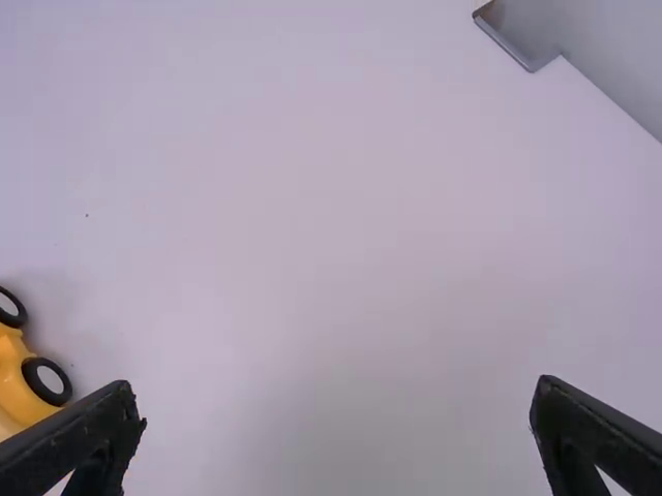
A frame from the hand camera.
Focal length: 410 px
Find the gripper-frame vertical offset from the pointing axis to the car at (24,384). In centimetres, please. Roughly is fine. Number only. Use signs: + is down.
6
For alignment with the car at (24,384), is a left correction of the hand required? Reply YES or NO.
YES
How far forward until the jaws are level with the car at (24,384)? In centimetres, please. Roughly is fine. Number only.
7
